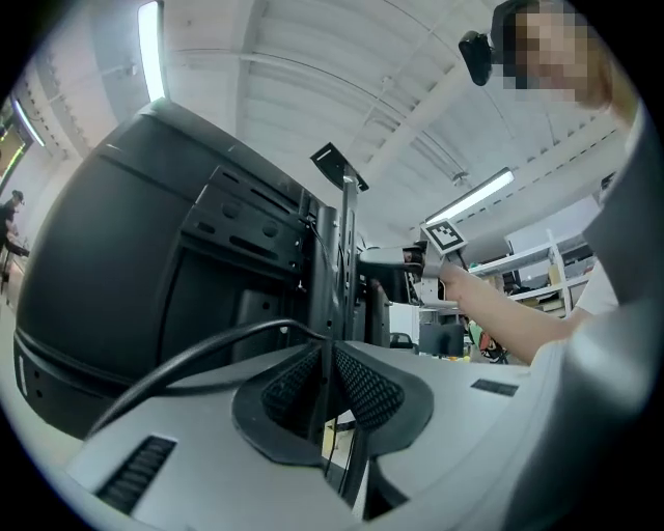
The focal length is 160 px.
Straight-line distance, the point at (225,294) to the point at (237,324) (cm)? ~5.8 cm
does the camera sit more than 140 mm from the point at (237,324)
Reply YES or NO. YES
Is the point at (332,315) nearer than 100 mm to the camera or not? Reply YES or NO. NO
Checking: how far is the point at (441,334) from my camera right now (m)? ~1.704 m
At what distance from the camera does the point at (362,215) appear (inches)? ~94.8 in
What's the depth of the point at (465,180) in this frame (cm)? ~120.3 cm
